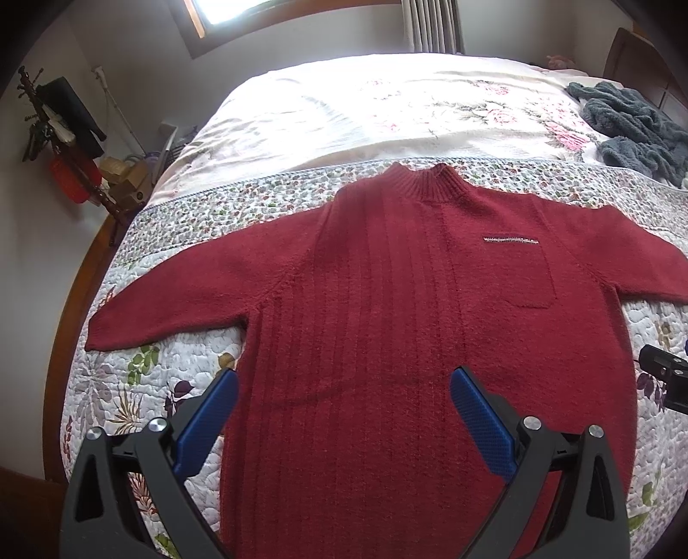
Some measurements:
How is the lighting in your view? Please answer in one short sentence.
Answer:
Bright daylight comes from the window at the top, which looks overexposed, while the room's corners are dimmer.
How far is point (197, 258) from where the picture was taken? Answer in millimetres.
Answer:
352 mm.
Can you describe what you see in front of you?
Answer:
A dark red knitted sweater with a chest pocket is spread out on a bed covered with floral-patterned bedding, and two gripper jaws with blue pads reach in from the bottom of the view. A rumpled grey cloth lies on the right side of the bed, and a stand with items hanging from it is in the left corner. A window lets in light at the top.
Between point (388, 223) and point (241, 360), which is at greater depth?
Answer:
Point (388, 223).
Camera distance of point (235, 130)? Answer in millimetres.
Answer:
606 mm.
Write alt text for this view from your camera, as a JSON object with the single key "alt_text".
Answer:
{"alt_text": "A red knitted sweater laid out on a bed with floral bedding, with blue-padded gripper jaws in the foreground."}
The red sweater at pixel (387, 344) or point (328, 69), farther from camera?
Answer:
Point (328, 69).
